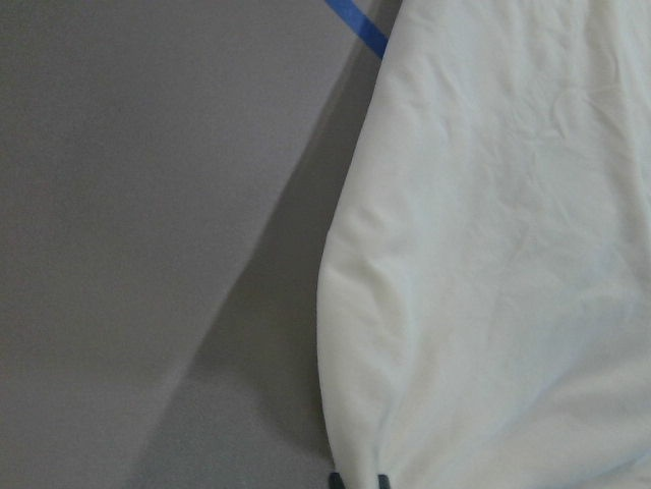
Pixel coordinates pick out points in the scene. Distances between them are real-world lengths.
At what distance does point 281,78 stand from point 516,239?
13.5 cm

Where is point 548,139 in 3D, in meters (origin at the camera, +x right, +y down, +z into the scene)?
(0.115, -0.056, 0.243)

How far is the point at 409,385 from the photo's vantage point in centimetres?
18.6

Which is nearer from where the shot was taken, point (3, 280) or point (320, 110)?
point (3, 280)

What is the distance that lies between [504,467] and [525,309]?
75 millimetres

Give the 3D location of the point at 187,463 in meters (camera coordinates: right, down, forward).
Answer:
(-0.051, 0.079, 0.174)

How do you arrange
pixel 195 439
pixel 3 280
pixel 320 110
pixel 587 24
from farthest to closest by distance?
pixel 587 24, pixel 320 110, pixel 195 439, pixel 3 280

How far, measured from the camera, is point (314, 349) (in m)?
0.20

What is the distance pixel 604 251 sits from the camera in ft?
0.86

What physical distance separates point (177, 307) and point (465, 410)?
0.13 metres

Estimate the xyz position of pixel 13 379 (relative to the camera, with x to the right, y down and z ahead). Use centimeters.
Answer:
(-10.1, 4.3, 15.2)

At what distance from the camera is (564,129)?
24.9 centimetres

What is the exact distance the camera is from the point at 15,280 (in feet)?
0.50

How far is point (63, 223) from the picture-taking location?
0.521 feet

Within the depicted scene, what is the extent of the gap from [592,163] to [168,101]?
0.723 ft

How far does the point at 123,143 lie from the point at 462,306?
0.508ft

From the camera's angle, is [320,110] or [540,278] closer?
[320,110]

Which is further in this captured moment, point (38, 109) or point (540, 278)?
point (540, 278)

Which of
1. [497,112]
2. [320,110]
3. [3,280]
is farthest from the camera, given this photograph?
[497,112]

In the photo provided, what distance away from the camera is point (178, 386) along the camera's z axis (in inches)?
6.82

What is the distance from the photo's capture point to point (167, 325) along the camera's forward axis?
0.565ft

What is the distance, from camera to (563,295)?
247 mm

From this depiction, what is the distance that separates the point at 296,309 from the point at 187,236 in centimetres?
5.2
